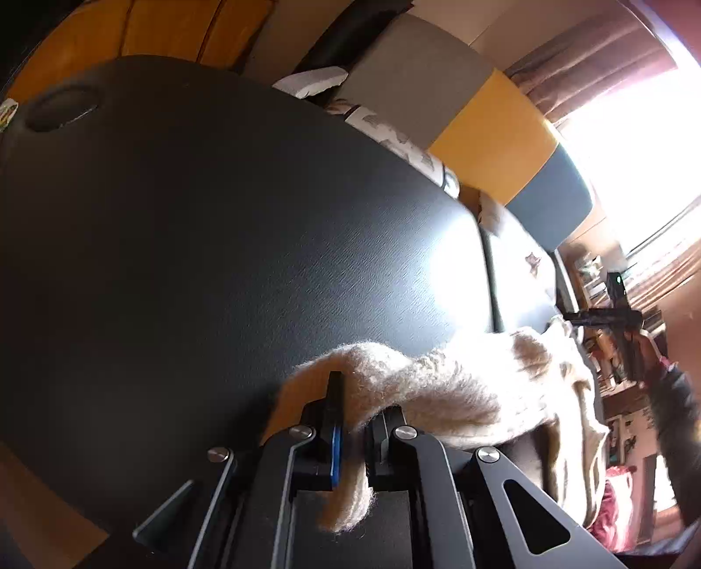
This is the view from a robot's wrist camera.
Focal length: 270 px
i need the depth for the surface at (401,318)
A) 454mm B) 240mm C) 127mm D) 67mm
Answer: B)
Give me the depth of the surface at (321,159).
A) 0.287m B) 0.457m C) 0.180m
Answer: A)
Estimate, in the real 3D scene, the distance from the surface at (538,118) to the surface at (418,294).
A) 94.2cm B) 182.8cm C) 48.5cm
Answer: A)
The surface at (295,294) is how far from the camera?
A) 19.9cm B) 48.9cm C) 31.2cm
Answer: A)
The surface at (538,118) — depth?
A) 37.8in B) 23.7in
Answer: B)
